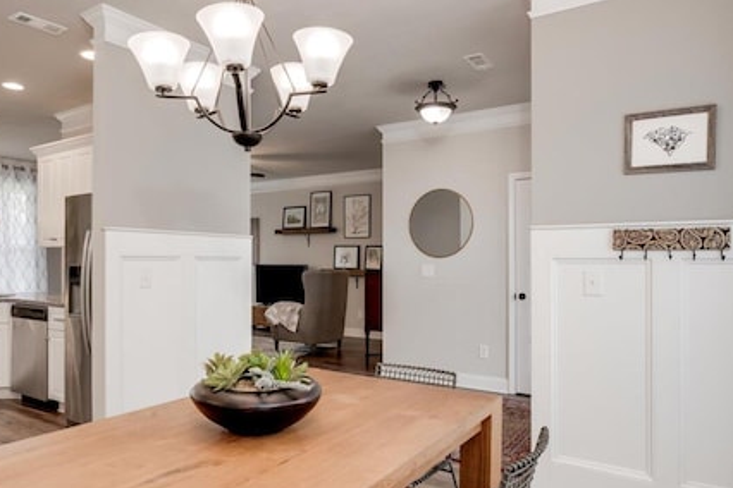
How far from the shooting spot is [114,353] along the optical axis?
9.64 feet

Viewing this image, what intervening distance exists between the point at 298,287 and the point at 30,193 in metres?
4.03

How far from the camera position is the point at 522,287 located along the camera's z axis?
16.7 feet

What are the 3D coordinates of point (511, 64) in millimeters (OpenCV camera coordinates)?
(1020, -1270, 3999)

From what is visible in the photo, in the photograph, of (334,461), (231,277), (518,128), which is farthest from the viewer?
(518,128)

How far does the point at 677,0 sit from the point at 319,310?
14.9 ft

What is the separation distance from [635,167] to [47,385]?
4.48 metres

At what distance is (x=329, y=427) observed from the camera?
158 cm

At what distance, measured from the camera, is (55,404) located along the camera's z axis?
4.36m

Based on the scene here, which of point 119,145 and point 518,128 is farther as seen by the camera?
point 518,128

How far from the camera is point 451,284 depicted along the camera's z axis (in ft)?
17.9

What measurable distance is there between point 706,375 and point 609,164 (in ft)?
3.38

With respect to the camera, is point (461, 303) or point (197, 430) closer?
point (197, 430)

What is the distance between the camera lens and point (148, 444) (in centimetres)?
139

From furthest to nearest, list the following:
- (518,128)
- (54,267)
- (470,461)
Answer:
(54,267), (518,128), (470,461)

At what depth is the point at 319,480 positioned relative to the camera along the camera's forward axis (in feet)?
3.92

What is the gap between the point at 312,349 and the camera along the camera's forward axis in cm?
736

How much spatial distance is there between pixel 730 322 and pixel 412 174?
11.7ft

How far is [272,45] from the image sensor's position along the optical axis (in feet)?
11.5

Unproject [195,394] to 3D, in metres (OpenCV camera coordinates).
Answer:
(-0.46, 0.41, 1.44)

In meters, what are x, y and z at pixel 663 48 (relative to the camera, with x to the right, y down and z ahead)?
(1.34, -0.88, 2.61)

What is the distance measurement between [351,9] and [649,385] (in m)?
2.43
